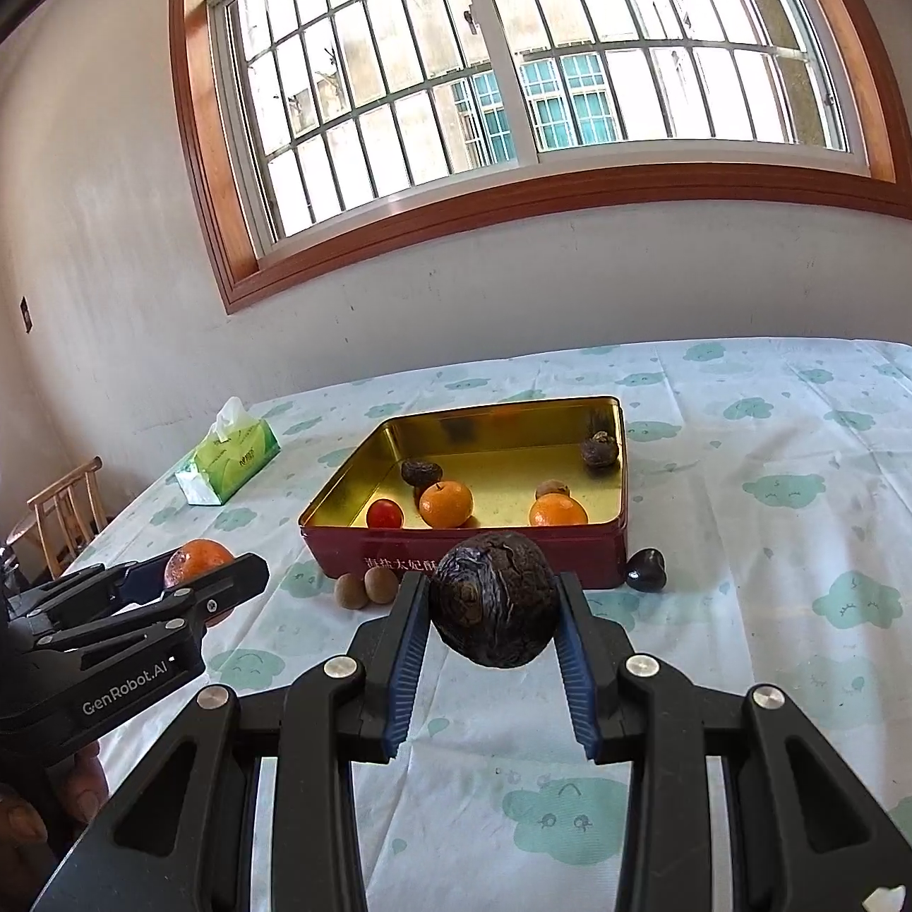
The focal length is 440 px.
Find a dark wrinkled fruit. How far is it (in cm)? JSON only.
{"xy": [495, 608], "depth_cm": 10.2}
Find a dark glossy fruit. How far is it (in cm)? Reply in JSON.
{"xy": [646, 568], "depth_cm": 24.2}
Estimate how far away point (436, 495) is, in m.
0.334
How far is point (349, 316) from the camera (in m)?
0.840
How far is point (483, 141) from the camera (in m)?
0.759
